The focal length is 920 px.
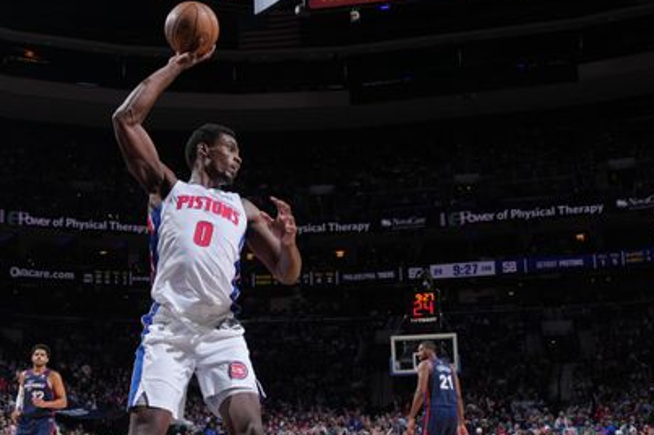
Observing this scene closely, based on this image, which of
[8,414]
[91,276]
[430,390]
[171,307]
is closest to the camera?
[171,307]

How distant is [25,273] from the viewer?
102 ft

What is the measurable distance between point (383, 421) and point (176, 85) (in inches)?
584

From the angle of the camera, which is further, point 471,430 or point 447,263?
point 447,263

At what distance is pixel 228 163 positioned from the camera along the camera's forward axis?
13.8 feet

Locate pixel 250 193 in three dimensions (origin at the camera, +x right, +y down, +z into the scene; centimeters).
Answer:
(-295, -90, 3535)

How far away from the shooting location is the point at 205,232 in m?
3.96

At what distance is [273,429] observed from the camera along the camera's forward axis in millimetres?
28190

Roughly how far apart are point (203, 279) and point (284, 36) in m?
31.1

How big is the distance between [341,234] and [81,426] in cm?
1169

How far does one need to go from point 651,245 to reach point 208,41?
31462 millimetres

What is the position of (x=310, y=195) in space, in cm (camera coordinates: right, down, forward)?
(-67, -84, 3610)

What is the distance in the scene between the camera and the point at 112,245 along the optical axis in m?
35.2

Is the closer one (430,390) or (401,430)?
(430,390)

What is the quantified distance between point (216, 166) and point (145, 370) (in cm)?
100

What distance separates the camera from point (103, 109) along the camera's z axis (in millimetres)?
33197

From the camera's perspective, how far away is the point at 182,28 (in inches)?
165

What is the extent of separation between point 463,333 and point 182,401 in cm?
3132

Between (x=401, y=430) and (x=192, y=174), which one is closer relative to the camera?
(x=192, y=174)

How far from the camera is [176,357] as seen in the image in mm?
3849

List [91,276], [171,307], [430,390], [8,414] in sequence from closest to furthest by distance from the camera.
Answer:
[171,307], [430,390], [8,414], [91,276]

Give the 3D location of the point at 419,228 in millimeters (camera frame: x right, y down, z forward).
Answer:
(3278, 402, 34016)

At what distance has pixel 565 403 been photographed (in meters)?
31.6
